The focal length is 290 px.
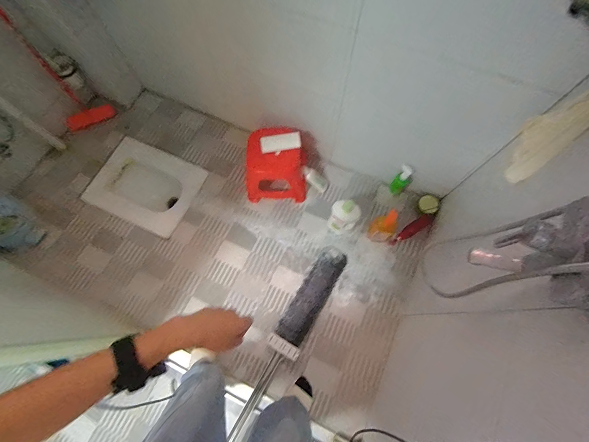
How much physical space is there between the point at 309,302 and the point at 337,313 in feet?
0.47

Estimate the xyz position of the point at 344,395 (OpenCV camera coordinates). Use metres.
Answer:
(0.206, 0.716, 1.190)

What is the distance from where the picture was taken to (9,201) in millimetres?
1293

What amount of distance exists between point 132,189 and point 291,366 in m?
1.23

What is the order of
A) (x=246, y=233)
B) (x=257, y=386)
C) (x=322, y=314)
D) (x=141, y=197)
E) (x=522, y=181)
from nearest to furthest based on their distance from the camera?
(x=522, y=181), (x=257, y=386), (x=322, y=314), (x=246, y=233), (x=141, y=197)

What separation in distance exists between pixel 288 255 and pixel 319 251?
0.15 metres

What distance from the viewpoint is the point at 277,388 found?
1176mm

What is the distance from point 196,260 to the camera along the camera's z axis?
55.11 inches

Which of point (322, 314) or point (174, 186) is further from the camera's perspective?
point (174, 186)

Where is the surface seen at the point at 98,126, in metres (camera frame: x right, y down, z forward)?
(-1.144, -0.554, 1.693)

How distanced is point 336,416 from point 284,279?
58.7 centimetres

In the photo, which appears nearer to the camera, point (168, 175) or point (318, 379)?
point (318, 379)

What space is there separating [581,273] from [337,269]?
988mm

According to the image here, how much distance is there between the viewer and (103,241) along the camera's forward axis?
57.62 inches

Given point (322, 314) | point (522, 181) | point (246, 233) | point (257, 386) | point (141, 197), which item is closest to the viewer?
point (522, 181)

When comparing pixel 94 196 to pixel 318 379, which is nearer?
pixel 318 379

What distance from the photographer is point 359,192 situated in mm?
1511

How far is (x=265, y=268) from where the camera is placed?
1376 millimetres

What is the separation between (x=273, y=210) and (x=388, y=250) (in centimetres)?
59.4

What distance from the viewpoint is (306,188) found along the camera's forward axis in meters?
1.47

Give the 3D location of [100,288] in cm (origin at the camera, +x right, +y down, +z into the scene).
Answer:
(-94.7, 33.1, 141.4)

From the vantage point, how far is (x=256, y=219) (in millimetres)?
1452

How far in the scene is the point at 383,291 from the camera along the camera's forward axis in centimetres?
134.3
